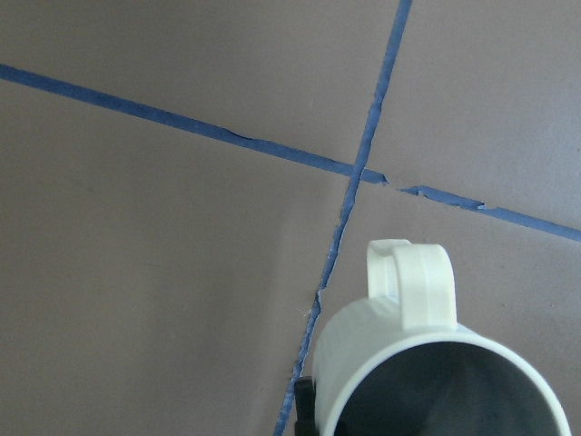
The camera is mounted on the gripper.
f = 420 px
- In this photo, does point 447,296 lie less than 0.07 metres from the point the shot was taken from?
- no
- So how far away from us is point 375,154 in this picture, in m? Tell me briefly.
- The range from the camera to point 375,154 is 0.352 metres.
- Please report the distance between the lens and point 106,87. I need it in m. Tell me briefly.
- Point 106,87 has a depth from the camera of 0.307 metres.
